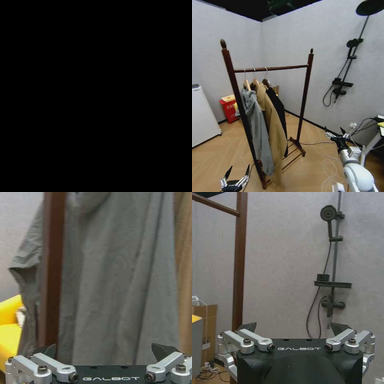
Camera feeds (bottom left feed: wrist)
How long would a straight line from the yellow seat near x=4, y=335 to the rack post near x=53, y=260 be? 127 cm
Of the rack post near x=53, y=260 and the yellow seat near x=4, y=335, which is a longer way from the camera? The yellow seat is the more distant one.
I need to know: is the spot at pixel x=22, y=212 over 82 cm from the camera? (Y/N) Y.
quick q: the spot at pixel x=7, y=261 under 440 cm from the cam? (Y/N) Y.
